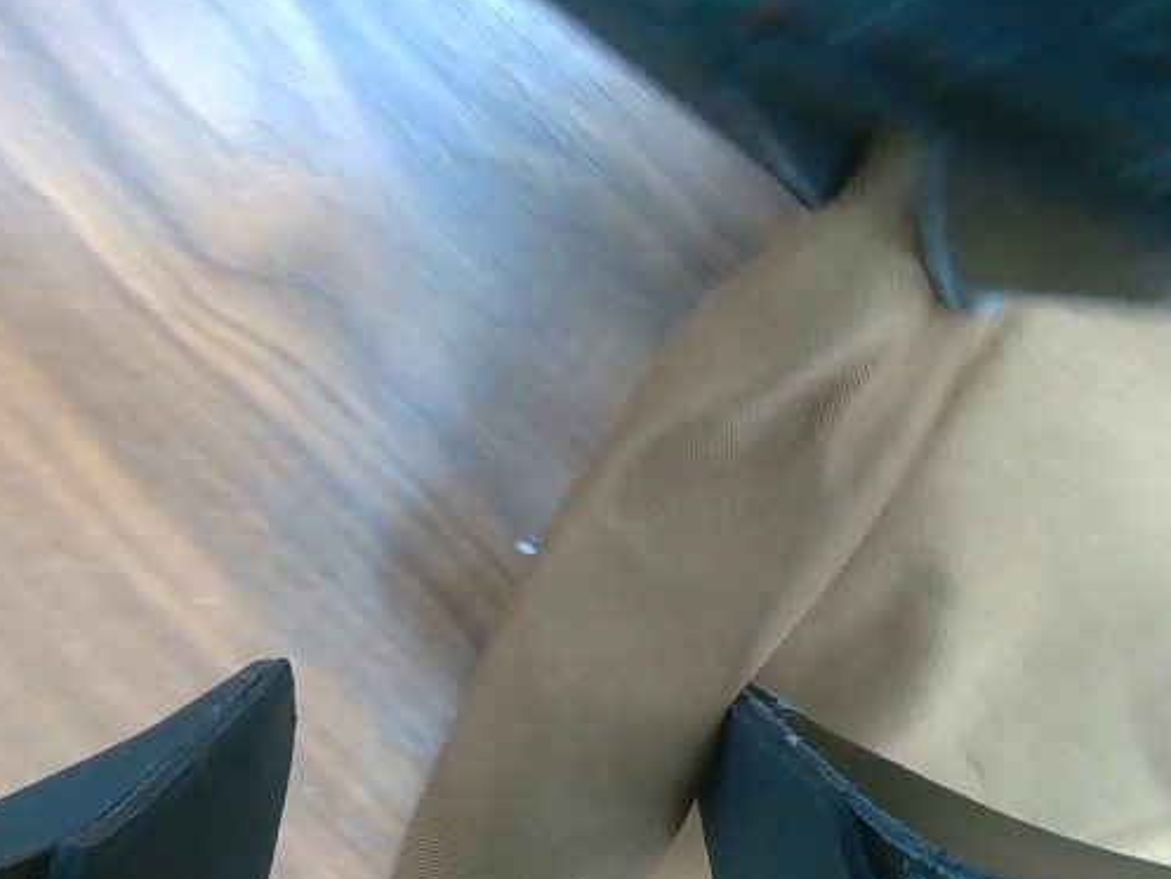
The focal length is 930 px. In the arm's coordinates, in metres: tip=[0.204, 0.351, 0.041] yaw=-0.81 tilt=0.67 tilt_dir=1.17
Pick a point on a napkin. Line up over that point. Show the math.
Napkin: at (665, 602)
Where the gripper would land: (486, 680)
Gap right in the image ≈ 0.029 m
Gap up in the image ≈ 0.017 m
Image right, in the arm's axes = (cos(yaw), sin(yaw)) = (cos(-0.81), sin(-0.81)) = (0.689, -0.724)
Image up, in the arm's axes = (-sin(yaw), cos(yaw)) = (0.724, 0.689)
Move = gap right × image right + gap up × image up = 0.029 × (0.689, -0.724) + 0.017 × (0.724, 0.689) = (0.032, -0.009) m
Target = tip + move = (0.204, 0.351) + (0.032, -0.009) = (0.236, 0.342) m
Distance to move = √(0.032² + (-0.009)²) = 0.033 m
Lined up already (within 0.02 m)? 0.033 ≥ 0.02, so no
